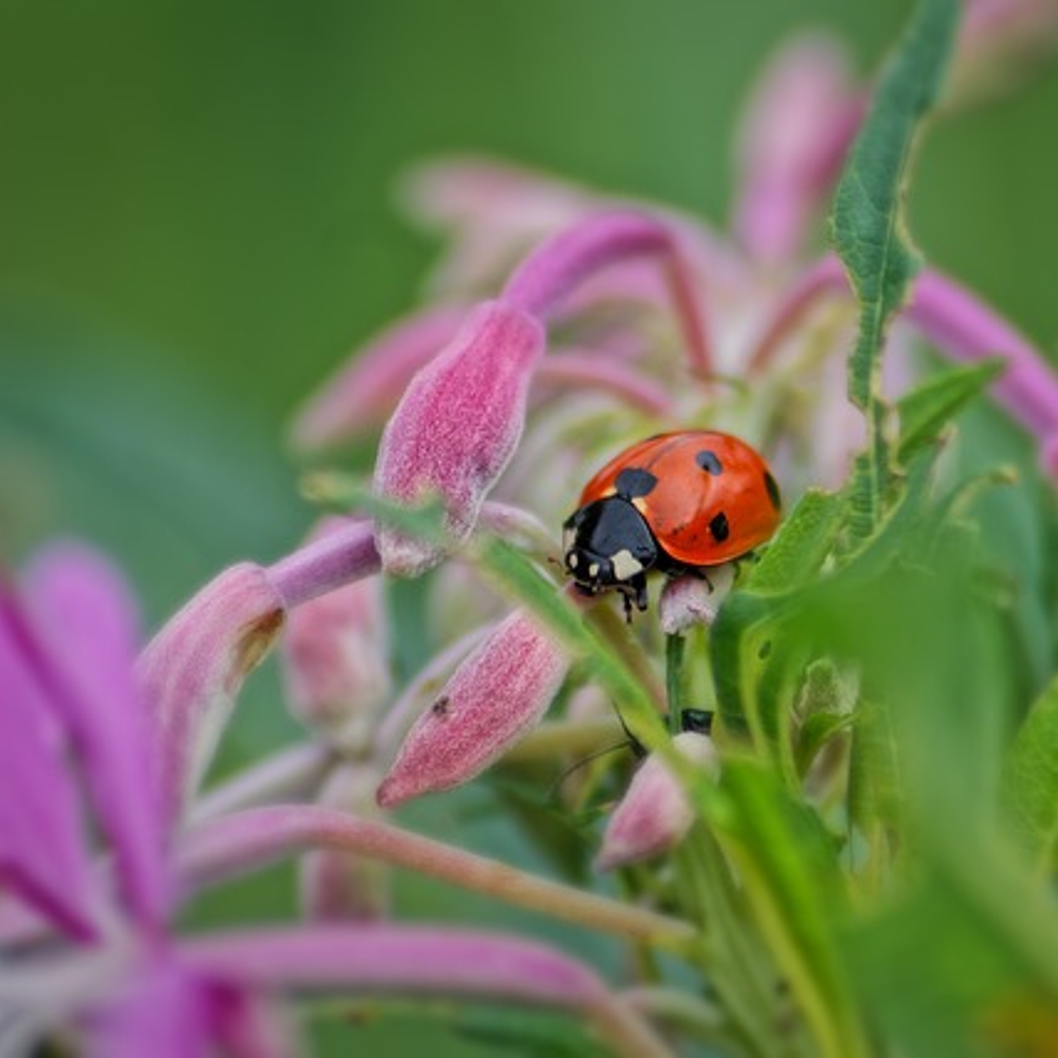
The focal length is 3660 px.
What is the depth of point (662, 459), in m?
0.118
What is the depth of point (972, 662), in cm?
9.4
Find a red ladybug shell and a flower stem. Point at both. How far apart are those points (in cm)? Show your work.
Red ladybug shell: pixel (695, 494), depth ~ 11.4 cm
Flower stem: pixel (402, 851), depth ~ 10.6 cm
Offset across the image ~ 1.3 cm
Depth offset = 11.4 - 10.6 = 0.8 cm
Total distance = sqrt(offset across the image**2 + depth offset**2) = sqrt(1.3**2 + 0.8**2) = 1.5 cm
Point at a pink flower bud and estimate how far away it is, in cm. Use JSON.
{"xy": [457, 429], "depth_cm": 11.3}
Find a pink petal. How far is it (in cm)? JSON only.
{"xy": [107, 709], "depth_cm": 9.6}
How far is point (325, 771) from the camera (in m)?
0.121
